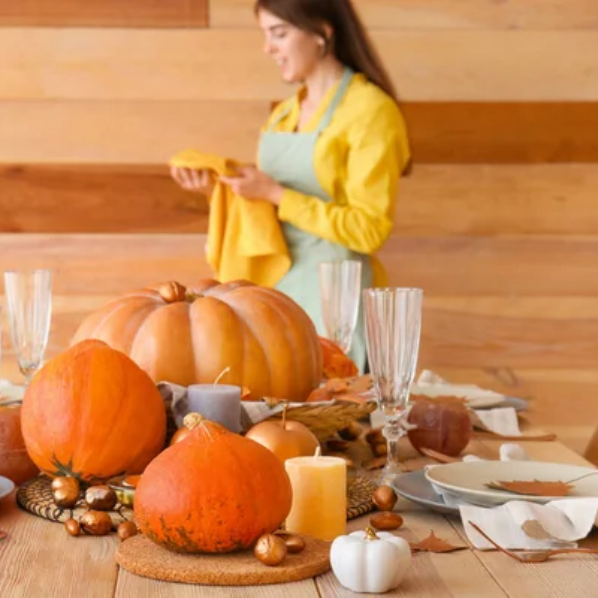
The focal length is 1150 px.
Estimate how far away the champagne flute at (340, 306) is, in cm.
189.3
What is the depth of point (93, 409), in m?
1.254
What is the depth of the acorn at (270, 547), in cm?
98.2
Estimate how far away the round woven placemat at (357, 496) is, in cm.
123.2
